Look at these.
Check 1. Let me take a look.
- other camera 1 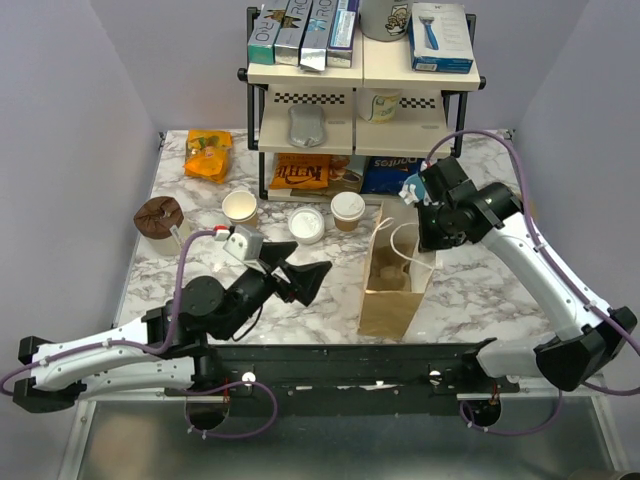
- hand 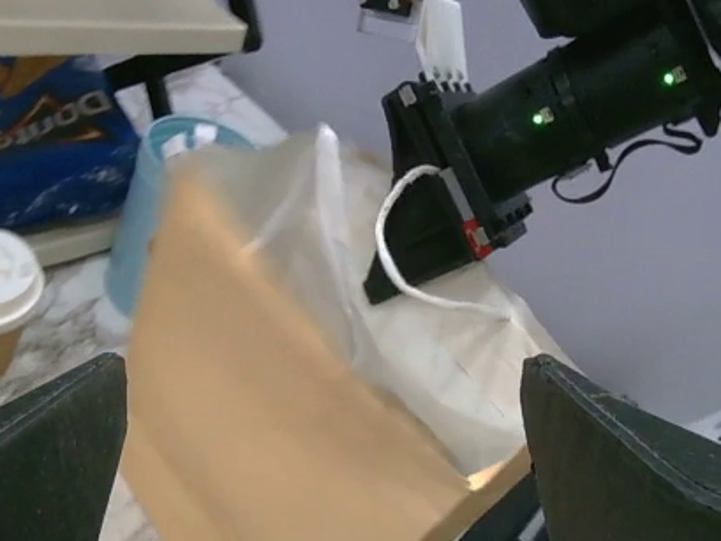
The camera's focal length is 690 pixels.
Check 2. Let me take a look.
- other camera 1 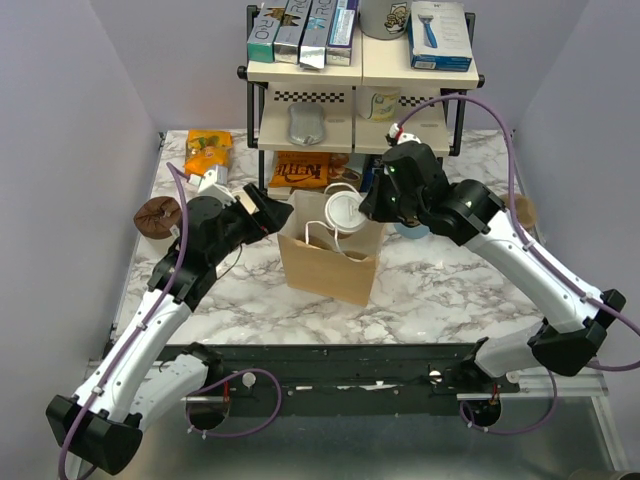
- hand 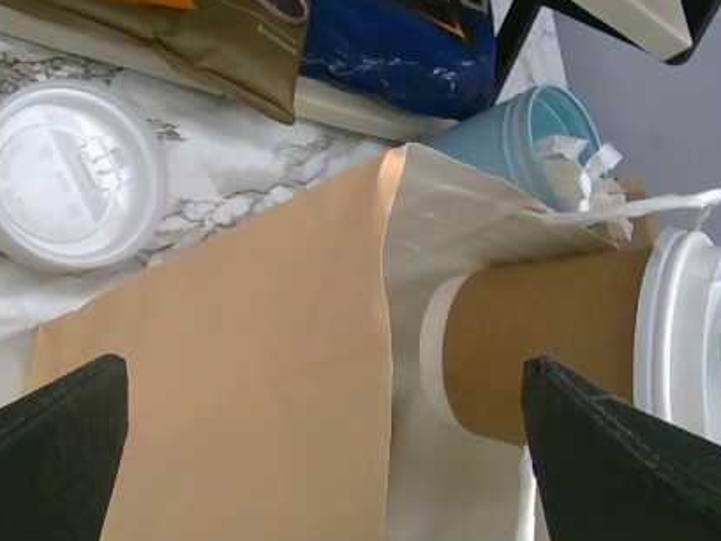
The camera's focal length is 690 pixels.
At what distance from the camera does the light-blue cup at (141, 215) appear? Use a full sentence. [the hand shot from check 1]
Seen from the camera, the light-blue cup at (141, 215) lies at a depth of 54.2 cm.
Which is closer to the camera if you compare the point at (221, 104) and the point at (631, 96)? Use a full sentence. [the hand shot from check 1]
Weighing the point at (221, 104) against the point at (631, 96) for camera distance, the nearer is the point at (631, 96).
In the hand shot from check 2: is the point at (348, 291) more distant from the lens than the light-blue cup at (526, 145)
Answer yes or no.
no
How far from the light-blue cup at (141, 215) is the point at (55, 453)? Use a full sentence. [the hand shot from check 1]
The vector from the point at (55, 453) to the light-blue cup at (141, 215) has a length of 45.5 cm.
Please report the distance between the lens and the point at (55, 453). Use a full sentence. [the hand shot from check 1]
The point at (55, 453) lies at roughly 11.1 cm from the camera.
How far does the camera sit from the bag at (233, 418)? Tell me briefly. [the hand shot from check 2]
The depth of the bag at (233, 418) is 20.5 cm.
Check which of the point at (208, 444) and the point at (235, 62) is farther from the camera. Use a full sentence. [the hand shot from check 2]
When the point at (208, 444) and the point at (235, 62) are compared by camera distance, the farther is the point at (235, 62).
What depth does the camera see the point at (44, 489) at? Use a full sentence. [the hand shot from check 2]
The distance between the lens and the point at (44, 489) is 10.7 cm.
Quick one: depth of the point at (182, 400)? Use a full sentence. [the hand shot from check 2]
The distance from the camera to the point at (182, 400) is 22.6 cm.
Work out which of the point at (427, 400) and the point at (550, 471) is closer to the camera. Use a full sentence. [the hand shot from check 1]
Between the point at (427, 400) and the point at (550, 471), the lens is nearest to the point at (550, 471).
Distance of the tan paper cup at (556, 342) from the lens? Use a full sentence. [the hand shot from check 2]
Relative to the camera, the tan paper cup at (556, 342) sits at a depth of 22.1 cm.
